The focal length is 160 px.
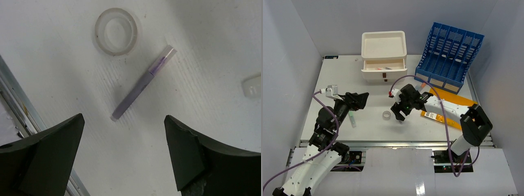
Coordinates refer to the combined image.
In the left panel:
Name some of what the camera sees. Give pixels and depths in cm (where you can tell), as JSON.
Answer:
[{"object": "purple pen", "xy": [140, 88], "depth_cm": 20.1}, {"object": "clear tape ring", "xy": [116, 31]}]

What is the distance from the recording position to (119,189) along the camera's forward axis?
0.834 ft

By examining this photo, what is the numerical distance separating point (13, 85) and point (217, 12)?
288 millimetres

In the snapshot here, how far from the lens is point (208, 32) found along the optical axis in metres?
0.179

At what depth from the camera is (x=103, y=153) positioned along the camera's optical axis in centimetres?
24.0

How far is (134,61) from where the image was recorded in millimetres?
198

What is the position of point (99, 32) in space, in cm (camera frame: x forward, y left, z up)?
(19.4, 3.7, 8.3)

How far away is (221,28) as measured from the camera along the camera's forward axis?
17.6 cm

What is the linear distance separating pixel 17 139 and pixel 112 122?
15.9cm

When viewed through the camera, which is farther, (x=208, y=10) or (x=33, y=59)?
(x=33, y=59)

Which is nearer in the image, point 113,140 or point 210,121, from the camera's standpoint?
point 210,121

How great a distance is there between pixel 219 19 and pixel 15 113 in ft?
1.014

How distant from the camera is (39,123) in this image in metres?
0.248

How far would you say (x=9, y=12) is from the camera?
203mm

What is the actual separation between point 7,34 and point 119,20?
15.3 centimetres

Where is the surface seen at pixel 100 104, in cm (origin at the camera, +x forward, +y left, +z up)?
(21.9, 4.1, -0.5)

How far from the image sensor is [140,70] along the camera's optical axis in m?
0.200
